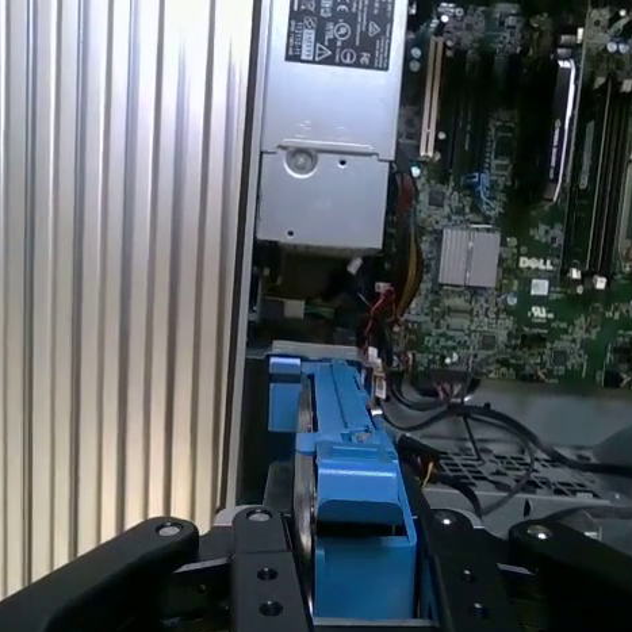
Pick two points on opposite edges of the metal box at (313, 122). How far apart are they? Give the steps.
True span ≈ 6.6 cm
Edges: (262, 118), (396, 129)
Apparent span = √((396 − 262)² + (129 − 118)²) = 134 px
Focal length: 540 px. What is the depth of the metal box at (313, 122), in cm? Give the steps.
Distance = focal length × true span ÷ apparent span = 540 × 6.6 ÷ 134 = 26.6 cm
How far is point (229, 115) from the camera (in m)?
0.43
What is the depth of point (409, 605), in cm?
11.3
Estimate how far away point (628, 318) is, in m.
0.42
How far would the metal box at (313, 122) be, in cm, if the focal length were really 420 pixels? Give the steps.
Distance = focal length × true span ÷ apparent span = 420 × 6.6 ÷ 134 = 20.7 cm
